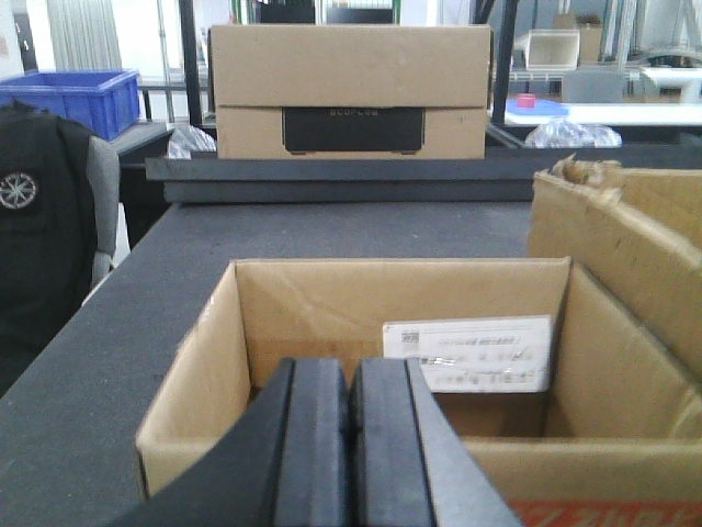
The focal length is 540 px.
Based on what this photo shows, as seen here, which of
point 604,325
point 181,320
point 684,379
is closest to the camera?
point 684,379

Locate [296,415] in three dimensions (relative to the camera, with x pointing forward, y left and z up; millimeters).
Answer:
(83, 6, -27)

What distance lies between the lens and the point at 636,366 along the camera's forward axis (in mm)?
262

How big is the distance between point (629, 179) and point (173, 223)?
26.69 inches

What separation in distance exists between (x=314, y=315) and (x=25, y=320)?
0.95 meters

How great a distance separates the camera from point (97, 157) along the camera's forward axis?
3.550 ft

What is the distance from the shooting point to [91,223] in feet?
3.64

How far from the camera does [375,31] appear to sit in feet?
2.96

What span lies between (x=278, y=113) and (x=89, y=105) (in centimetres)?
73.7

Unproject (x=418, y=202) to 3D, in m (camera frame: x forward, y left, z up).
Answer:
(0.919, -0.136, 0.060)

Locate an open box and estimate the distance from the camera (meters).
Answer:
(329,292), 0.325 meters

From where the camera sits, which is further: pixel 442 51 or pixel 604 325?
pixel 442 51

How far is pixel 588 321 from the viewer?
30.4 centimetres

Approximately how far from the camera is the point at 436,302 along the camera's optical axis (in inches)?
12.75

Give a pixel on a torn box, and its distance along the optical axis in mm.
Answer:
(621, 247), 285 mm

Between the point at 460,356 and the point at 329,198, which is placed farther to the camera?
the point at 329,198

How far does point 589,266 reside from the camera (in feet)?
1.04

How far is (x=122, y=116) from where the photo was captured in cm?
159.4

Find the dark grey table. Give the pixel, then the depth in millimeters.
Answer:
(143, 329), 564 millimeters

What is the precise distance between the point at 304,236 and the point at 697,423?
24.48 inches
